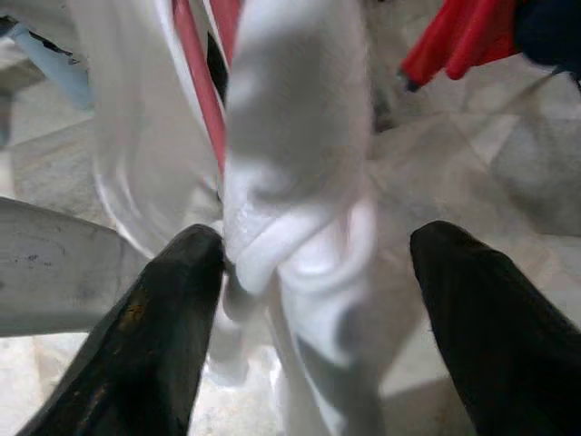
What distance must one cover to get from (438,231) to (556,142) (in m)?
1.021

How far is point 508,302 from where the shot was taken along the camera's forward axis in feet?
0.210

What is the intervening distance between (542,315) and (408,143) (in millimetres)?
885

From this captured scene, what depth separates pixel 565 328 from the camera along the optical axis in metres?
0.059

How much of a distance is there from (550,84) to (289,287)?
1111 mm

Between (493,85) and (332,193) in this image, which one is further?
(493,85)

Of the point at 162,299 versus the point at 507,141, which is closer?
the point at 162,299

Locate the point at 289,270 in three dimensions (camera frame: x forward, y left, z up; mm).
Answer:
(80, 0, -12)

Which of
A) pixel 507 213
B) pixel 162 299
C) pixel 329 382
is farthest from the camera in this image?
pixel 507 213

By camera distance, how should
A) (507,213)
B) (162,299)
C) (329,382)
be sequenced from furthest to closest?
(507,213) → (329,382) → (162,299)

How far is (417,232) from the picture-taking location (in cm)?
9.1

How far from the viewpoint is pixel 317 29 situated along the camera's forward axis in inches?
2.51

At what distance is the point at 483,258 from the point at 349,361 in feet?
0.127

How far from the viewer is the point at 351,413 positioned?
9.4cm

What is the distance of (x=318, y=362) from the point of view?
0.295ft

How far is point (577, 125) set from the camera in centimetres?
89.1

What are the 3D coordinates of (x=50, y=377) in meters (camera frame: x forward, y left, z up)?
(0.895, 0.588, -0.401)

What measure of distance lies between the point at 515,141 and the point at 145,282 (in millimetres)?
1018

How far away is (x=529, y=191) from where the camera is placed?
0.860 metres

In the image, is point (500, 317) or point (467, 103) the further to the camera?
point (467, 103)

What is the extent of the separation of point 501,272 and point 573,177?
1.022m

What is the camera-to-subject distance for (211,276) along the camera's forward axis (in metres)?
0.079

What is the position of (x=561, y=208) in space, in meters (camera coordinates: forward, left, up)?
(0.852, -0.634, 0.013)
